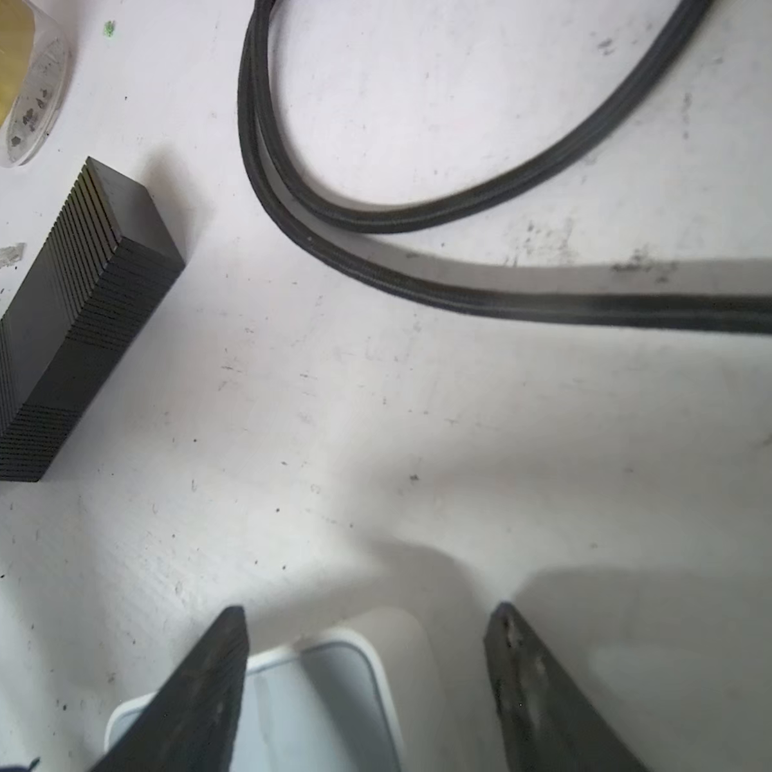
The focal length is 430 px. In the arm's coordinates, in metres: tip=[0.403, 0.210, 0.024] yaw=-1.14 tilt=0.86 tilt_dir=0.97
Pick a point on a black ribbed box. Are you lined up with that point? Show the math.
Black ribbed box: at (108, 266)
Going straight down, the gripper lands at: (367, 627)
Gap right in the picture ≈ -0.116 m
Gap up in the picture ≈ 0.109 m
Picture right, in the arm's axes = (cos(yaw), sin(yaw)) = (cos(-1.14), sin(-1.14)) = (0.418, -0.909)
Picture up, in the arm's axes = (-sin(yaw), cos(yaw)) = (0.909, 0.418)
Move = gap right × picture right + gap up × picture up = -0.116 × (0.418, -0.909) + 0.109 × (0.909, 0.418) = (0.051, 0.151) m
Goal = tip + move = (0.403, 0.210) + (0.051, 0.151) = (0.454, 0.361) m
Distance to move = √(0.051² + 0.151²) = 0.159 m
Lined up (within 0.02 m)? 0.159 ≥ 0.02, so no
